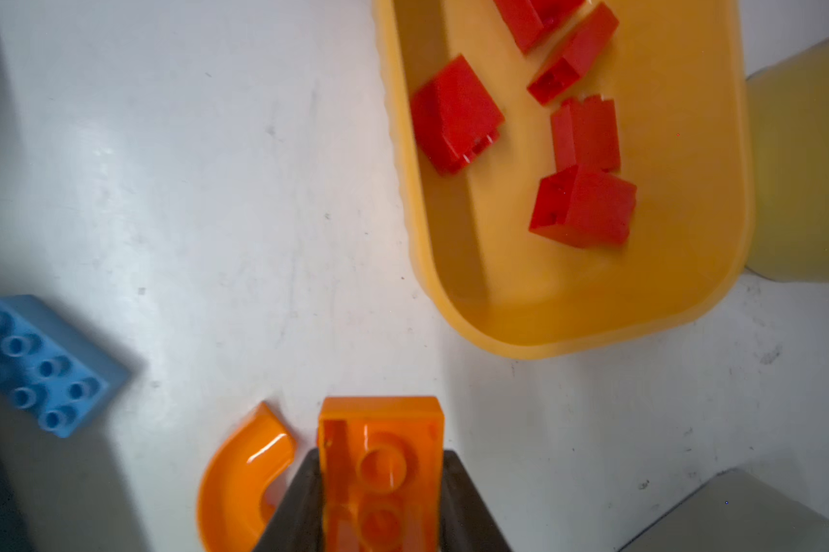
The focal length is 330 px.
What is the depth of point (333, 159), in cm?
18.9
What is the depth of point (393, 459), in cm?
7.9
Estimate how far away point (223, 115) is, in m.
0.18
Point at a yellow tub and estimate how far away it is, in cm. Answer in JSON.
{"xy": [538, 298], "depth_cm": 20.1}
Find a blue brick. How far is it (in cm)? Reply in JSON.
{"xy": [27, 354], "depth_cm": 15.1}
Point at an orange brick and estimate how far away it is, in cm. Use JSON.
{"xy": [379, 435], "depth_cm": 8.0}
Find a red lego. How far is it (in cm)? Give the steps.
Position in the image: (570, 60)
Edges: (560, 42), (590, 69)
Size in the image = sqrt((590 - 560)^2 + (69 - 42)^2) = 40 px
True size: about 2.1 cm
Depth = focal length * true size / size in the image = 330 * 2.1 / 40 = 17.3 cm
